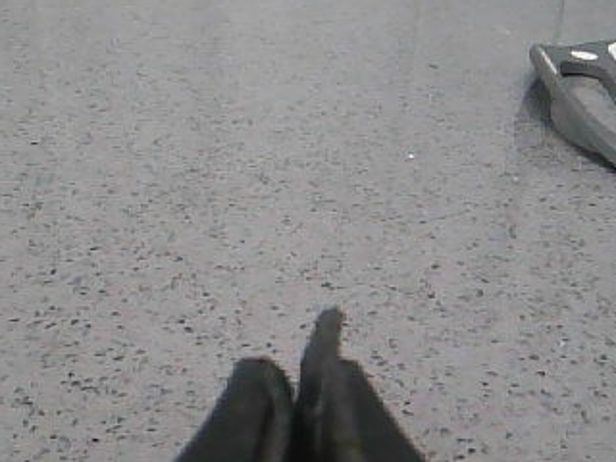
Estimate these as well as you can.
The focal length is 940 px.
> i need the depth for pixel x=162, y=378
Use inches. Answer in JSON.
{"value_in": 10.0}
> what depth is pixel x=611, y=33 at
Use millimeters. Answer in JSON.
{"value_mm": 625}
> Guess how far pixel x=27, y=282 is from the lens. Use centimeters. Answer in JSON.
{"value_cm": 29.1}
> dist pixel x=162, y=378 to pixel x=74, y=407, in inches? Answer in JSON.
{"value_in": 1.0}
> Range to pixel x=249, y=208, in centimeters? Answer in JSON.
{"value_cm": 34.9}
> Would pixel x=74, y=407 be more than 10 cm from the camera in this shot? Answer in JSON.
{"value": true}
